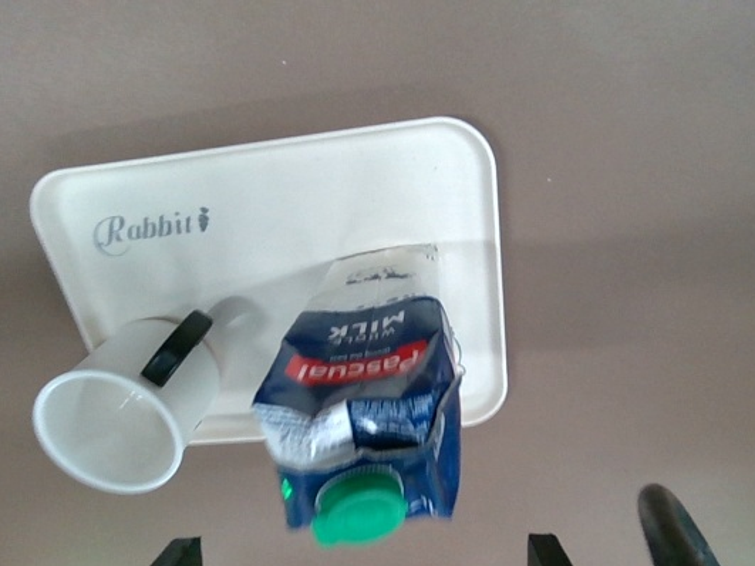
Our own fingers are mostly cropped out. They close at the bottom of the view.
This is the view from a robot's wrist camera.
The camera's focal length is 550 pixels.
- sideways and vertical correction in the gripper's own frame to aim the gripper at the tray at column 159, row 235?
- left: 15.2 cm / up: 10.8 cm
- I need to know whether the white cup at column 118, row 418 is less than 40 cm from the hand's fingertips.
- yes
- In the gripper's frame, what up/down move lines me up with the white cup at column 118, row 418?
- down: 2.0 cm
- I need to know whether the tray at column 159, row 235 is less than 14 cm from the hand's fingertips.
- no
